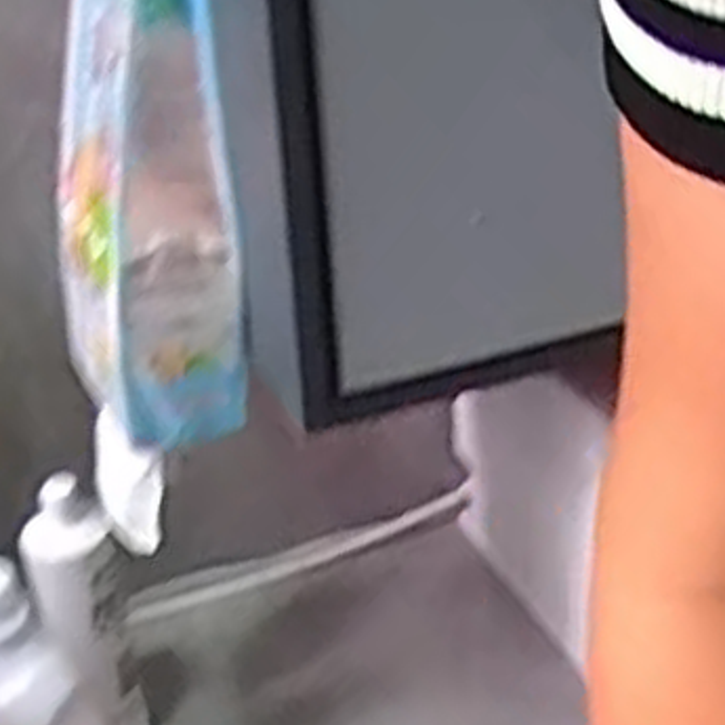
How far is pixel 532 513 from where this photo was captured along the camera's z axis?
4.324 feet

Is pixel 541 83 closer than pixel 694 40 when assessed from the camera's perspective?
No

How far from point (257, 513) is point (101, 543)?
1.047 feet

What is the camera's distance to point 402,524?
1.498 meters

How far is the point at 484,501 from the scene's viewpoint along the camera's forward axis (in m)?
1.419

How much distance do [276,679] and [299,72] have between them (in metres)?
0.731

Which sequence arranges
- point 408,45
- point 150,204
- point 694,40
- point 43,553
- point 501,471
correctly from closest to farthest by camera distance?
point 694,40
point 408,45
point 150,204
point 43,553
point 501,471

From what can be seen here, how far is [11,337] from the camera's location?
137.8 cm

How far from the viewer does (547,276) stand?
2.897 feet

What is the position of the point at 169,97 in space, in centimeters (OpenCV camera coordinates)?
(-12.2, -16.8, 88.2)

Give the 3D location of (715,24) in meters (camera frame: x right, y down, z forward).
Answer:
(0.063, -0.061, 0.261)

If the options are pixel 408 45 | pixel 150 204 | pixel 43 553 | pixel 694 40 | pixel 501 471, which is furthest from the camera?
pixel 501 471

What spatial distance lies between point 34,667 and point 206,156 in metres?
0.390

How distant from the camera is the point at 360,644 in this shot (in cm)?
137.5

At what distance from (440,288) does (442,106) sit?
0.110m

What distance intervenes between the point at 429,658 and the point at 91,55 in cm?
69.1

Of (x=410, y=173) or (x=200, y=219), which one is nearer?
(x=410, y=173)

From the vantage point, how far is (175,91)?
34.81 inches

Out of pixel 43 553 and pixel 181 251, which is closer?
pixel 181 251

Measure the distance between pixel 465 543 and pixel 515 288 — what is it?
650 mm

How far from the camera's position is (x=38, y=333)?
1403 millimetres

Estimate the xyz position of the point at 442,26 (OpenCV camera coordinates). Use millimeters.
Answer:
(45, -189, 797)

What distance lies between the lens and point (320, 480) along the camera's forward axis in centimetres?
145.6
